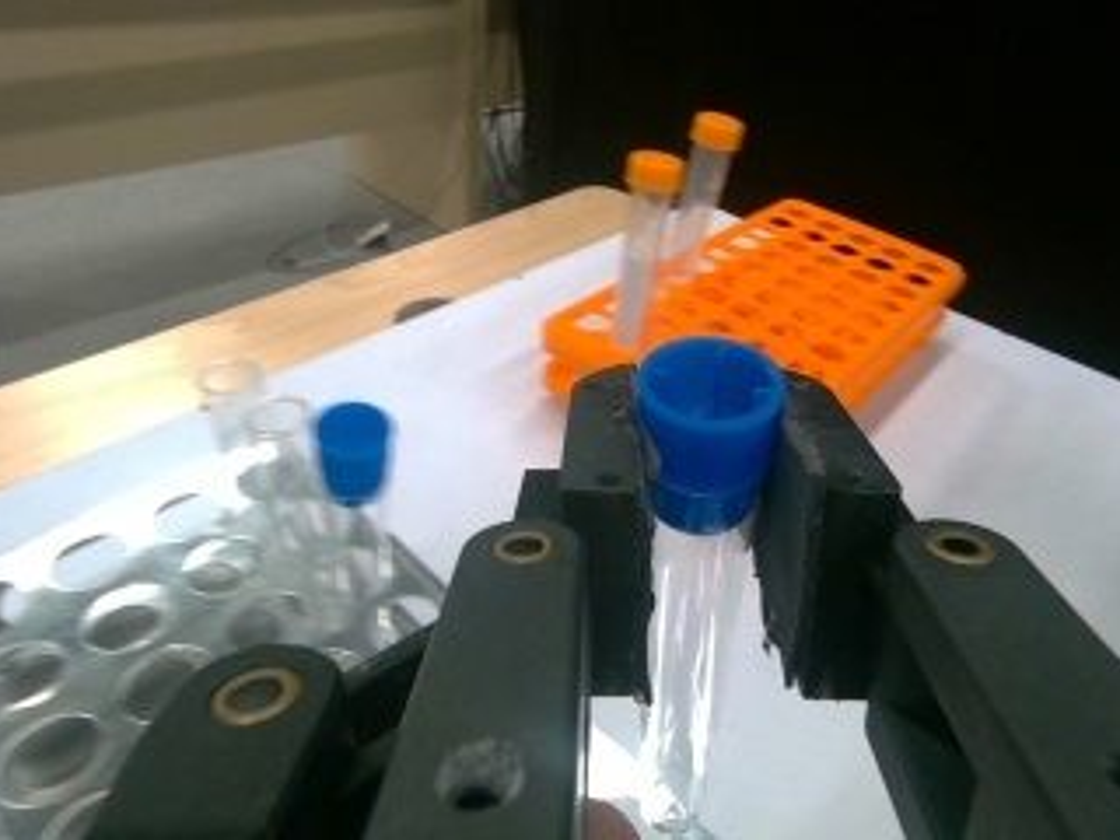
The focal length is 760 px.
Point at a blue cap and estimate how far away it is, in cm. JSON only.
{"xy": [351, 425], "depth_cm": 15.9}
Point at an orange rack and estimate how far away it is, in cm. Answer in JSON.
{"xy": [813, 288], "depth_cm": 40.4}
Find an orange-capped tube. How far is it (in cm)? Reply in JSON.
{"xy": [656, 169], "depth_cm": 29.4}
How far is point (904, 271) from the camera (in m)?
0.436
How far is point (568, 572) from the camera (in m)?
0.070
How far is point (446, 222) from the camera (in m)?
1.989
